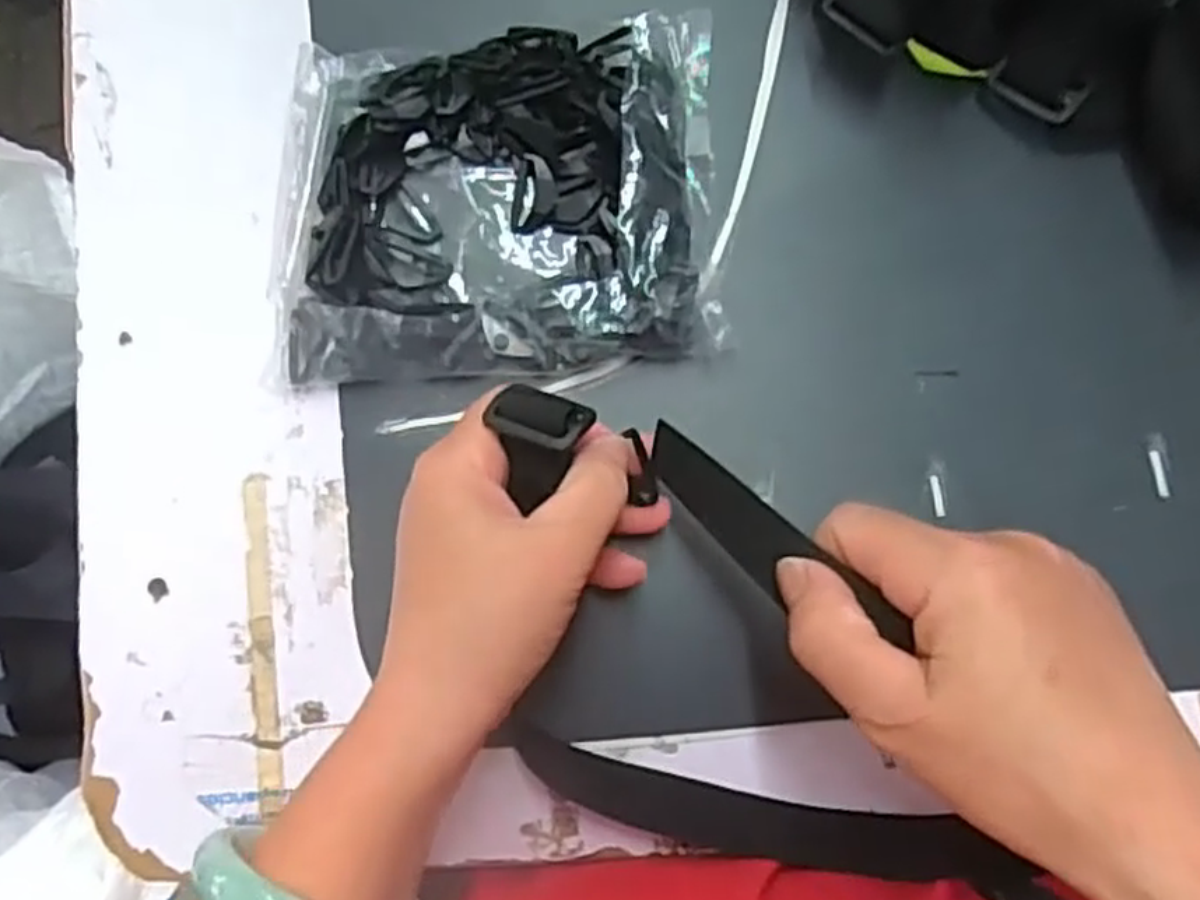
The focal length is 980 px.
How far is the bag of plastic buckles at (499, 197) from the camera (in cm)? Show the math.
Endpoints: (282, 197), (707, 197)
True span ≈ 16.7 cm
Span in the image = 707 - 282 = 425 px
Depth = focal length · true span / span in the image = 980 · 16.7 / 425 = 38.5 cm
